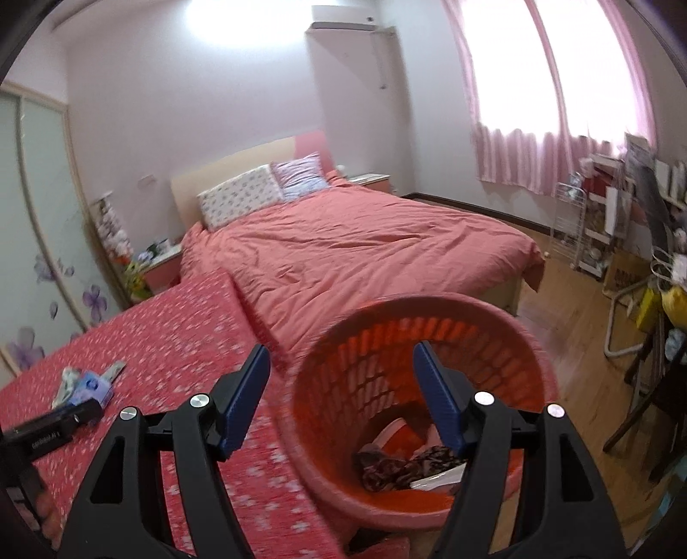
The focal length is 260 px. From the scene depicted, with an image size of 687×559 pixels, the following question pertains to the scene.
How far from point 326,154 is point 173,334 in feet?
7.712

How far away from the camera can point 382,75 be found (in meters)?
2.310

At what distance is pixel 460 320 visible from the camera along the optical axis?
0.311 metres

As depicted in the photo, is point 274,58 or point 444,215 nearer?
point 444,215

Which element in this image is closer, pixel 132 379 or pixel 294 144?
pixel 132 379

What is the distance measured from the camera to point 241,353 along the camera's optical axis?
0.289 m

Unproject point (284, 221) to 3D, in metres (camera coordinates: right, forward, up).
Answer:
(-0.393, 1.679, 0.380)

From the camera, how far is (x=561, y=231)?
1.608 meters

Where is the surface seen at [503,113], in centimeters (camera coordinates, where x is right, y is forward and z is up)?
(134.6, 162.2, 140.8)

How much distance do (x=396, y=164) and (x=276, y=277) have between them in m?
2.423

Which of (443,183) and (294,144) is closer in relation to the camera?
(294,144)

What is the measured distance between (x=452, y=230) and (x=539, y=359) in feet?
2.990

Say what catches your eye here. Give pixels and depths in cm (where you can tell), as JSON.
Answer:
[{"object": "salmon duvet", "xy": [365, 250], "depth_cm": 106.3}, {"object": "packet", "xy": [92, 387]}, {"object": "white rack", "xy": [601, 232]}]

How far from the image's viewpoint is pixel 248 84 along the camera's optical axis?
5.847 ft

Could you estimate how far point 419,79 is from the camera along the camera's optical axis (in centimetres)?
218.5

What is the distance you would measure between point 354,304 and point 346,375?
0.407 metres

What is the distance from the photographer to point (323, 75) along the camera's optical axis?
6.744 feet

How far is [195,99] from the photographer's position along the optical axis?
1616 mm
